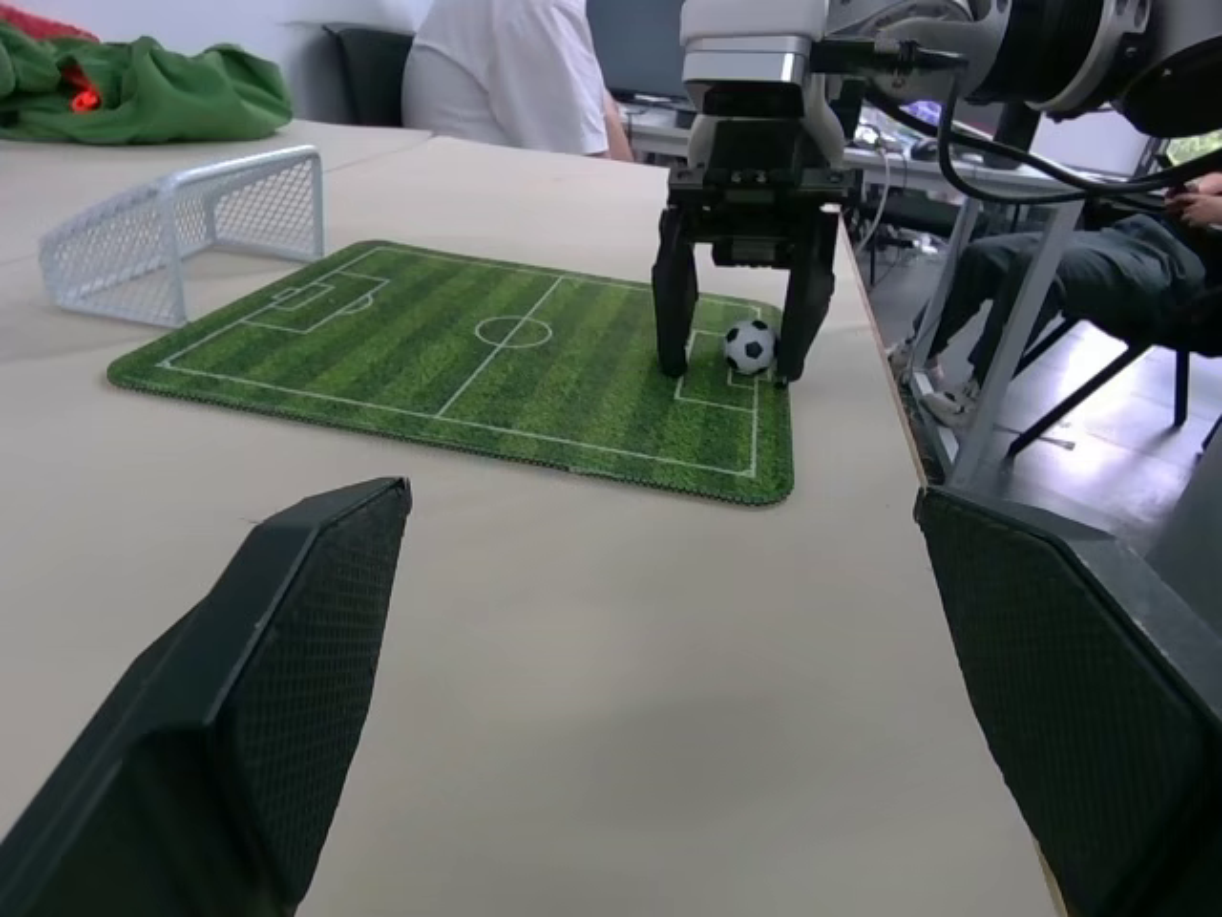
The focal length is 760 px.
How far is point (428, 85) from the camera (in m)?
1.20
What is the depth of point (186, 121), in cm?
61.0
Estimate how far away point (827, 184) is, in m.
0.28
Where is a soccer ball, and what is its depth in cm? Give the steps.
Position in the image: (749, 342)
Edge pixels: (731, 328), (769, 366)
Span in the image = sqrt((769 - 731)**2 + (366 - 328)**2) = 54 px
Actual span ~ 2.2 cm
Distance = focal length * actual span / span in the image = 760 * 2.2 / 54 = 31.0 cm
